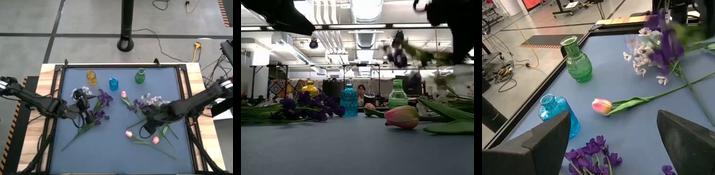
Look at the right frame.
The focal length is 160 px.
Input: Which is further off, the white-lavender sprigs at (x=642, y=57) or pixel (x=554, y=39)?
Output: pixel (x=554, y=39)
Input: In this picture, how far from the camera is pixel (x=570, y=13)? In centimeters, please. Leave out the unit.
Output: 412.5
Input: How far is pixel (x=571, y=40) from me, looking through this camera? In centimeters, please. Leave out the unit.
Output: 43.0
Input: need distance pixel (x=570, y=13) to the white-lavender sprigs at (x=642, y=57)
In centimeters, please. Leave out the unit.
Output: 421.3
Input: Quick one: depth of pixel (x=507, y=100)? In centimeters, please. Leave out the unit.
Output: 204.4
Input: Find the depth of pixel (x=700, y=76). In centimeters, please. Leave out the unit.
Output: 38.7
